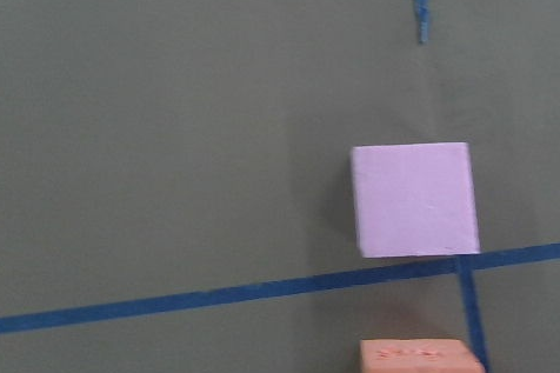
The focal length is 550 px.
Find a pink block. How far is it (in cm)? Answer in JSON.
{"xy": [412, 188], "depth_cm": 31.2}
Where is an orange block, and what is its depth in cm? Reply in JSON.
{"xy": [415, 367], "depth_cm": 30.1}
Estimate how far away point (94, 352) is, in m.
0.361
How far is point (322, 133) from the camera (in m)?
0.383
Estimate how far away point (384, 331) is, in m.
0.364
